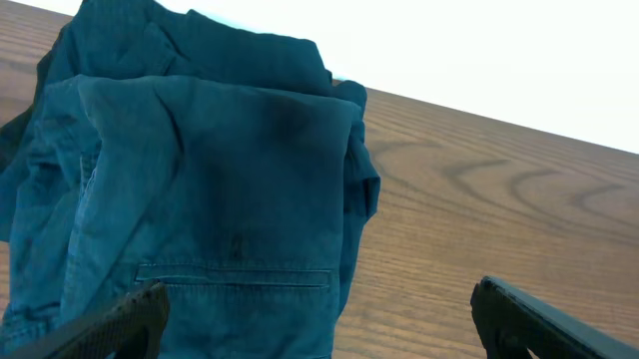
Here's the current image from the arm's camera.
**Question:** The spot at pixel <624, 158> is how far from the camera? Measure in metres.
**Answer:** 0.506

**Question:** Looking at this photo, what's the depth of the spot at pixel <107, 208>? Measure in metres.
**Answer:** 0.205

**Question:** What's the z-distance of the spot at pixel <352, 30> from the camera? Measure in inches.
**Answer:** 13.7

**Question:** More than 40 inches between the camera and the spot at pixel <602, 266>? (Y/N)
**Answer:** N

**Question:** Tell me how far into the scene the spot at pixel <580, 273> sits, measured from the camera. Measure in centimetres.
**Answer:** 41.0

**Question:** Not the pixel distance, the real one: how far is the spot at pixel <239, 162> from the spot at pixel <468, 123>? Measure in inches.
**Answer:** 13.4

